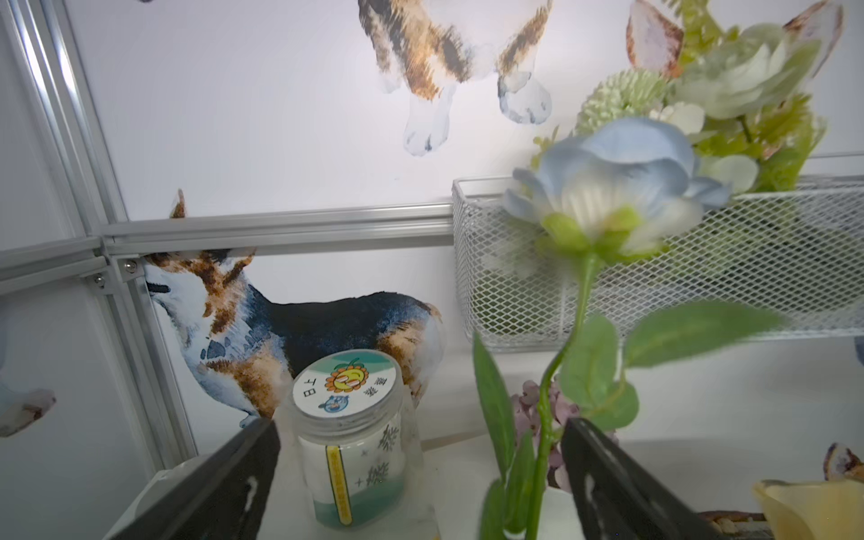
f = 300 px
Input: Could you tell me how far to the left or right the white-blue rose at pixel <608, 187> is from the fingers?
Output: right by 0.081 metres
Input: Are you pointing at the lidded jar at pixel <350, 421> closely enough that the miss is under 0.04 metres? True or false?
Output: false
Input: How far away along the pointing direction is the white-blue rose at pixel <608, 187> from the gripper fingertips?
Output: 0.069 metres
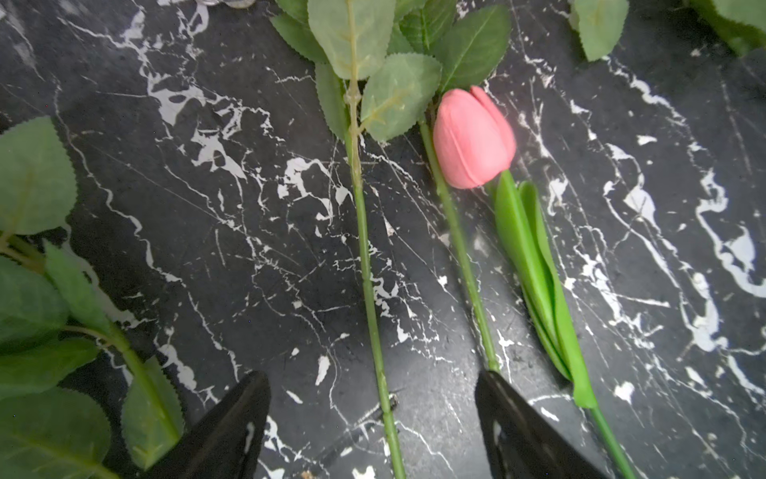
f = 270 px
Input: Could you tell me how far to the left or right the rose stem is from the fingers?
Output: left by 0.006 metres
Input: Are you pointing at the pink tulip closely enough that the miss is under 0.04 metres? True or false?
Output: false
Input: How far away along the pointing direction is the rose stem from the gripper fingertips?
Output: 0.066 metres
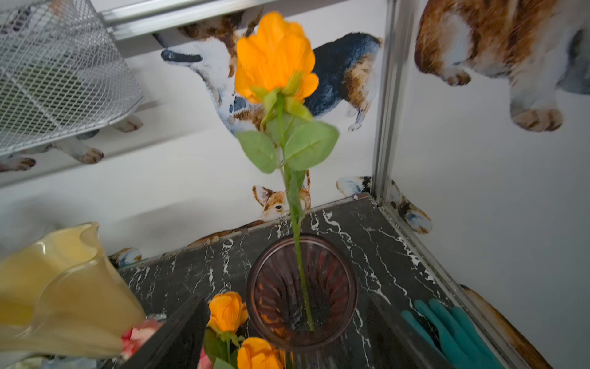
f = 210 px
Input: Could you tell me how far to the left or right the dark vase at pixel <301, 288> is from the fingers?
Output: right by 0.011 metres
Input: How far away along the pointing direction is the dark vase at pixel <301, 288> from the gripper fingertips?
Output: 0.095 metres
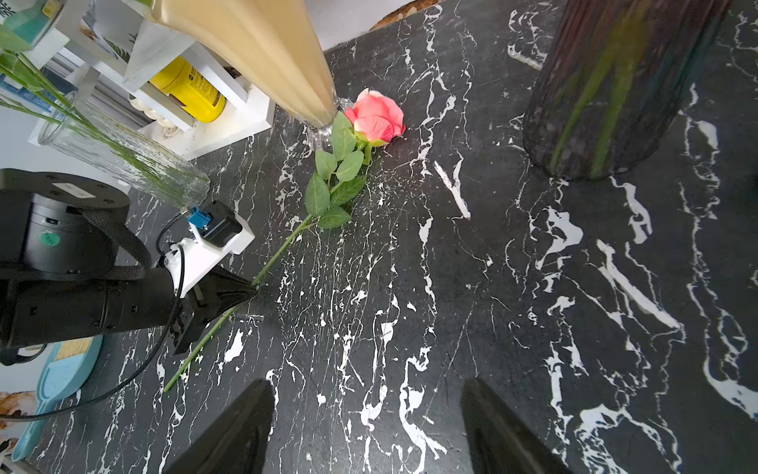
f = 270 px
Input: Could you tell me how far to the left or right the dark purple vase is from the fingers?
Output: right by 0.153 metres
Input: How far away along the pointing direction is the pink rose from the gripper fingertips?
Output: 0.294 metres
